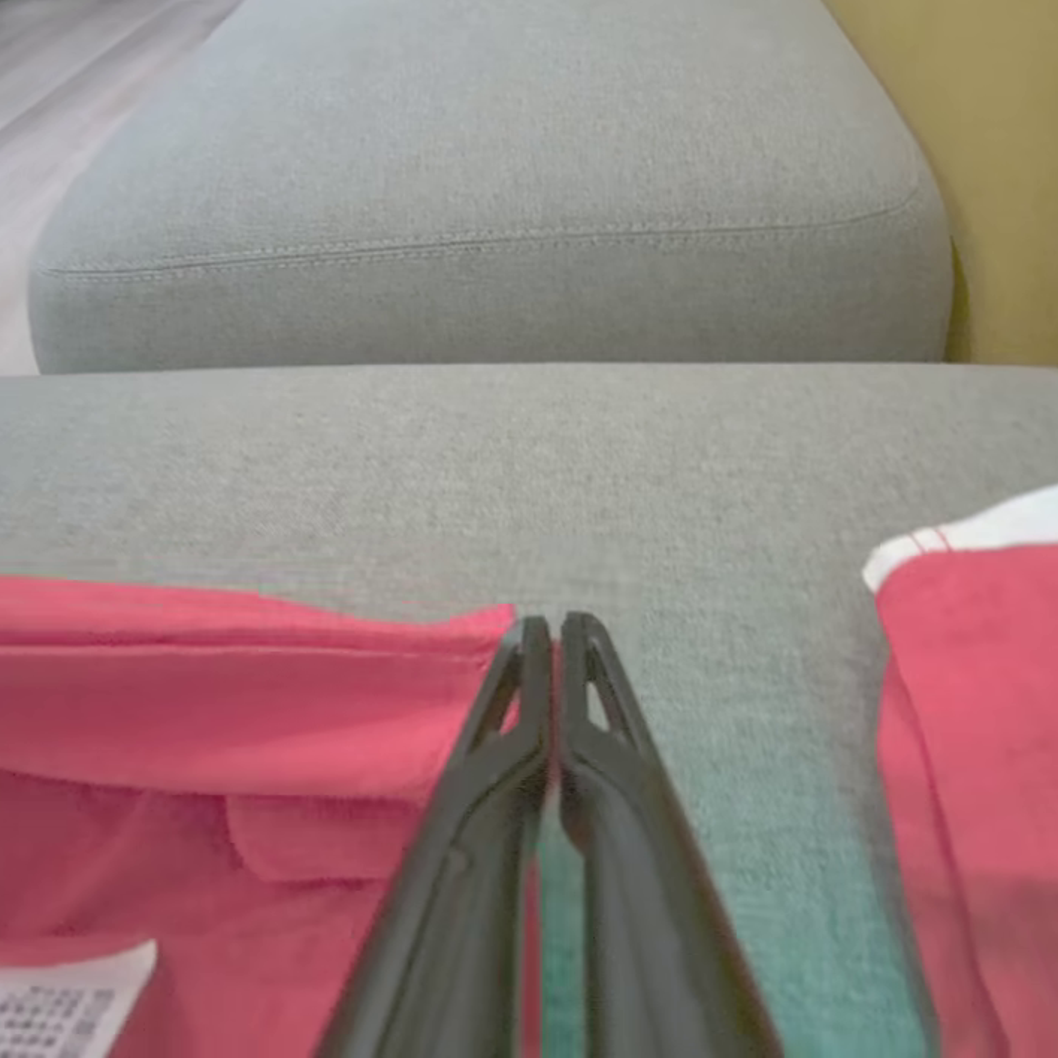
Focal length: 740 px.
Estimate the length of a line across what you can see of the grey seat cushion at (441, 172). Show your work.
Actual span ~ 49.4 cm
Endpoints: (79, 178), (923, 166)
Span in pixels = sqrt((923 - 79)**2 + (178 - 166)**2) = 844 px
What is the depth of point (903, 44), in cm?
52.5
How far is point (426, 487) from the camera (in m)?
0.209
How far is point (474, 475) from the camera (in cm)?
21.1
